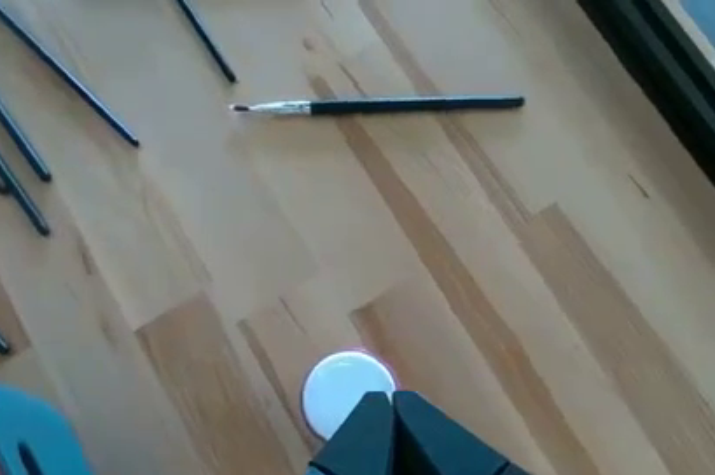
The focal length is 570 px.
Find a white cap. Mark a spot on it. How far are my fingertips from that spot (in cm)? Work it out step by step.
Where the fingertips would meet: at (400, 410), depth ≈ 10.9 cm
White cap: at (347, 376), depth ≈ 16.3 cm
Forward = object depth - fingertip depth = 16.3 - 10.9 = 5.4 cm
Right of the fingertips ≈ -1.0 cm
Down from the fingertips ≈ -0.1 cm
Straight-line distance = √(forward² + right² + down²) = √(5.4² + (-1.0)² + (-0.1)²) = 5.5 cm
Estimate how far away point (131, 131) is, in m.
0.281
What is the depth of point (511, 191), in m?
0.273
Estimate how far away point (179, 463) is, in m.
0.256
